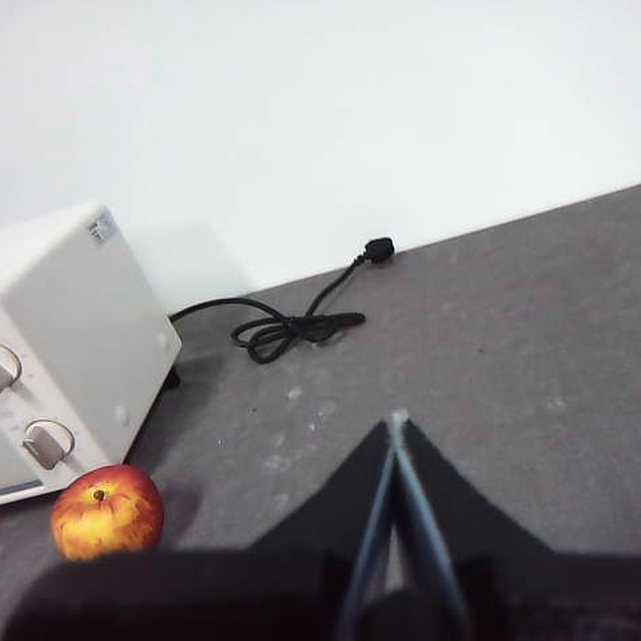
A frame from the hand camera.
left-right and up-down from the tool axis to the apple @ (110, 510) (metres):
left 0.198, then down 0.201
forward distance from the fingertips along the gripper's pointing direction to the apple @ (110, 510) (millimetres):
236
